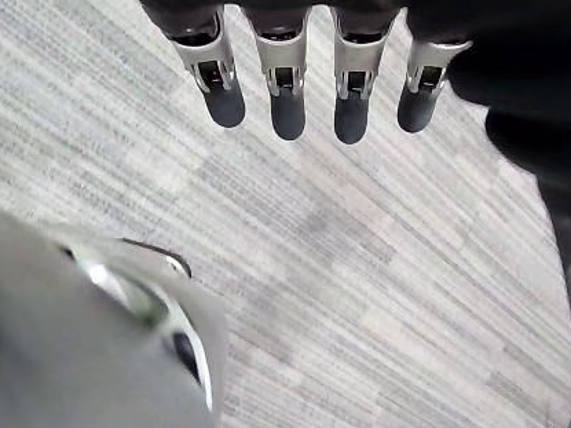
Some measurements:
The camera depth at the point at 424,380 is 28.4in.
The depth of the point at 401,375 exceeds that of the point at 198,271 by 4.0in.
Between the point at 28,299 and the point at 262,358, the object deeper in the scene is the point at 262,358.
